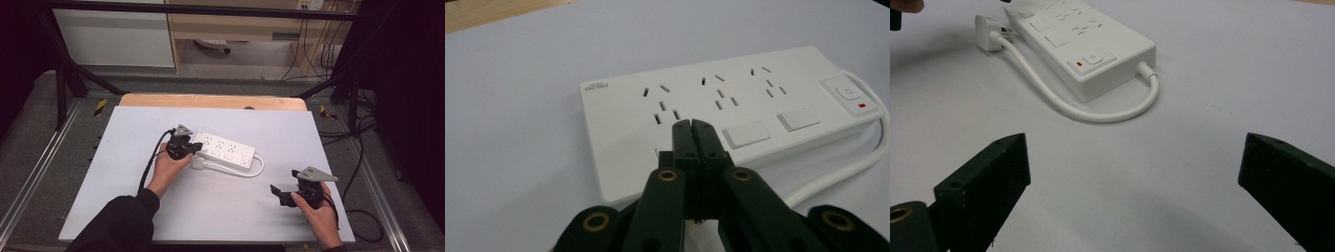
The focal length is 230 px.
- I'm trying to figure out if the square button at (849, 94) or pixel (512, 202) is closer to the camera. Which?
- Pixel (512, 202).
- How far away does pixel (599, 67) sit from the point where this was shot? Use metres.
- Approx. 0.197 m.
- Is the distance from the camera to pixel (480, 189) greater than the distance to pixel (602, 63)? Reply YES or NO.
- NO.
- camera to pixel (682, 25) distance pls
Use metres.
- Approx. 0.248 m.
- I'd like the distance from the camera to pixel (703, 102). Use metres.
- Approx. 0.154 m.
- Need depth of pixel (719, 174) from the camera. Use metres.
- Approx. 0.077 m.
